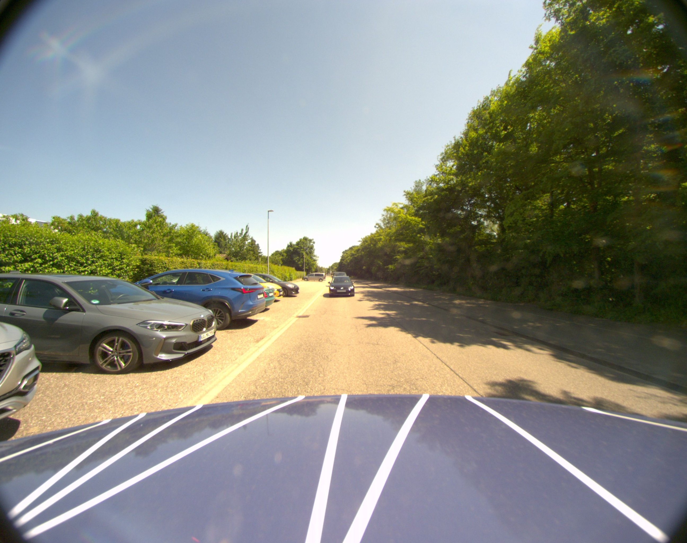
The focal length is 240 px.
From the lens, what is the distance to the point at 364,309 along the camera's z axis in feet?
37.4

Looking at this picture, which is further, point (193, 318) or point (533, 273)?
point (533, 273)

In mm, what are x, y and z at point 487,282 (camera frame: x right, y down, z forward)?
(10446, 586, 17740)

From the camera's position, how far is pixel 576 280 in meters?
11.7

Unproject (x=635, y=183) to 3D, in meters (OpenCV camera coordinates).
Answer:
(8.22, -2.55, 6.81)

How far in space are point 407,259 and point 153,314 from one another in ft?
107

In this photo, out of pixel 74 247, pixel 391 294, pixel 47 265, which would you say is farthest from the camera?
pixel 391 294

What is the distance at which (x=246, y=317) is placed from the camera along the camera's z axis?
6.65m

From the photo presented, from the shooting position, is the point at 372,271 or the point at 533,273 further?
the point at 372,271

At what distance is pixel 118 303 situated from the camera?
184 inches

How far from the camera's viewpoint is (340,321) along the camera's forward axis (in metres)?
8.69

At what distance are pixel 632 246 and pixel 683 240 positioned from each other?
35.4 inches

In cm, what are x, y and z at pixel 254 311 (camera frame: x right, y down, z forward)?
(-257, 107, 690)

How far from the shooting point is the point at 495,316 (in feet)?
31.9

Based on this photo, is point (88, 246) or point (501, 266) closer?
point (88, 246)

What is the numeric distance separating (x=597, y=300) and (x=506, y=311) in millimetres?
3456

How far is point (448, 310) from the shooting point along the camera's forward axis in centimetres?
1154

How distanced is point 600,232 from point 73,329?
546 inches

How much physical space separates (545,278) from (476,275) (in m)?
5.46

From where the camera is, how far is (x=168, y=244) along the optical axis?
13.2 m

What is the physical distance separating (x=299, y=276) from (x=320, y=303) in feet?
153

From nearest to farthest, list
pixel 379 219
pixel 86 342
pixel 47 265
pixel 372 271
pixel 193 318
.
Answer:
pixel 86 342 → pixel 193 318 → pixel 47 265 → pixel 379 219 → pixel 372 271

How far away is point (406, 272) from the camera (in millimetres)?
36047
